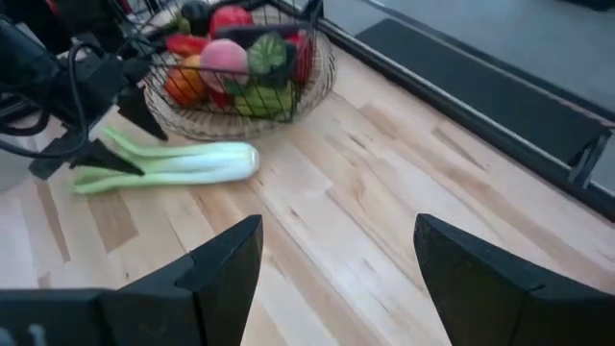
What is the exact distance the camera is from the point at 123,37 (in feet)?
2.115

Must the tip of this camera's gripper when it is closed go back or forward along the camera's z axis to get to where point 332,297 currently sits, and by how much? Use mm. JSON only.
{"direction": "forward", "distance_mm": 261}

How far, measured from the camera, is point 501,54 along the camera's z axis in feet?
6.531

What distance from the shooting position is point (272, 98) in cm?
48.0

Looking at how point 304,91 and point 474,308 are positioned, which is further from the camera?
point 304,91

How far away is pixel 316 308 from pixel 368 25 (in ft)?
7.862

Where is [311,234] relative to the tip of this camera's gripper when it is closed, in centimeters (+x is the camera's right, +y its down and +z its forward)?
(-1.1, 6.4, 30.9)

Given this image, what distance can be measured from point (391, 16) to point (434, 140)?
89.04 inches

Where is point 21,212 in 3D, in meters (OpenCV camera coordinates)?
(-0.451, 0.061, 0.478)

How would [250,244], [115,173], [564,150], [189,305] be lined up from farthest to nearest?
[564,150], [115,173], [250,244], [189,305]

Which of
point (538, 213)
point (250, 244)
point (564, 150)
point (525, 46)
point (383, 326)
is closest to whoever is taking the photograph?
point (250, 244)

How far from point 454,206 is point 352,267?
0.543 ft

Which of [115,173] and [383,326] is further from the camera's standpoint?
[115,173]

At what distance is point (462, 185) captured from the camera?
444 millimetres

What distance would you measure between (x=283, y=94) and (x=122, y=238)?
1.030 ft

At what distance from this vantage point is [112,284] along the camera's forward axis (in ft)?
1.313

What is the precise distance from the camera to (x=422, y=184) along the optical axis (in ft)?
1.477

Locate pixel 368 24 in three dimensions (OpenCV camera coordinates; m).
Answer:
(0.425, -1.129, 2.359)

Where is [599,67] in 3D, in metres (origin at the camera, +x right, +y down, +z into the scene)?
(1.679, -0.618, 1.811)

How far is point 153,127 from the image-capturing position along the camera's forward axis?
0.435 m

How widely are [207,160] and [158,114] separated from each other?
0.203 m

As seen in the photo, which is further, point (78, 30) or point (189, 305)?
point (78, 30)

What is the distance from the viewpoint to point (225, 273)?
73 millimetres

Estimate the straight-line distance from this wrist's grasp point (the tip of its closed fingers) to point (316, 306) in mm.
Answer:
291

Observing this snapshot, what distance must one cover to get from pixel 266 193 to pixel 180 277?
402mm

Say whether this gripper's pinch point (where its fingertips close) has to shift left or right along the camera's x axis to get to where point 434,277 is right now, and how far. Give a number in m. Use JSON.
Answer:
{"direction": "right", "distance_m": 0.025}

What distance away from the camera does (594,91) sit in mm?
1706
